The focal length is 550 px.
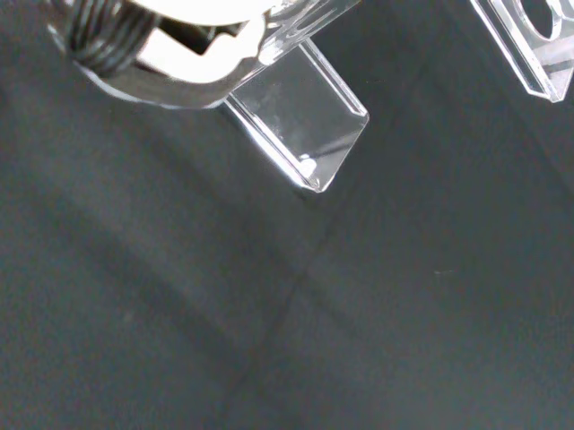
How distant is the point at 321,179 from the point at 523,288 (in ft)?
0.91

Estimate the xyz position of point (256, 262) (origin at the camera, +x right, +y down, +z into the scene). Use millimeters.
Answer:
(-22, 32, 367)

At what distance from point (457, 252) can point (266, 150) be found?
0.22 m

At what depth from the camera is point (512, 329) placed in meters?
0.53

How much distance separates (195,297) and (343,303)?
12.2 centimetres

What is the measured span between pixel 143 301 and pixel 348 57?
26.6 centimetres

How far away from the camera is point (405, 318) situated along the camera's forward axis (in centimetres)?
44.6

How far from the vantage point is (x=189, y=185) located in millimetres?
346

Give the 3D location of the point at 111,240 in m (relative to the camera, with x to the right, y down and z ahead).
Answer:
(-0.100, 0.014, 0.310)

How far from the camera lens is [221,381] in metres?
0.34

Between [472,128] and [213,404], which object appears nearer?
[213,404]

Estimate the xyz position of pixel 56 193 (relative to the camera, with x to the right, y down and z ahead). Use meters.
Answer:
(-0.125, -0.012, 0.297)

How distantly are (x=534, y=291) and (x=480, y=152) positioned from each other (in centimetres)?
15.5

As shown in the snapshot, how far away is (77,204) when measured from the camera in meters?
0.30

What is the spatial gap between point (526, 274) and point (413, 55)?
0.25 meters

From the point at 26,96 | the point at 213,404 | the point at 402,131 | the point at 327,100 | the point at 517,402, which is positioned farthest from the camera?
the point at 517,402

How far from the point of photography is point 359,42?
46.8 cm

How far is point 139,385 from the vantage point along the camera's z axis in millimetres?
306

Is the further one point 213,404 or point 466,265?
point 466,265

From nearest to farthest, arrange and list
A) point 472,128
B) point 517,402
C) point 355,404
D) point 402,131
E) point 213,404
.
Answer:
point 213,404, point 355,404, point 402,131, point 517,402, point 472,128

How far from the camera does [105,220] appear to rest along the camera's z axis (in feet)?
1.02

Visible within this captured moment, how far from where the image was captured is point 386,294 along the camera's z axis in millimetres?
437

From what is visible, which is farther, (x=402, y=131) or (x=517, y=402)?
(x=517, y=402)
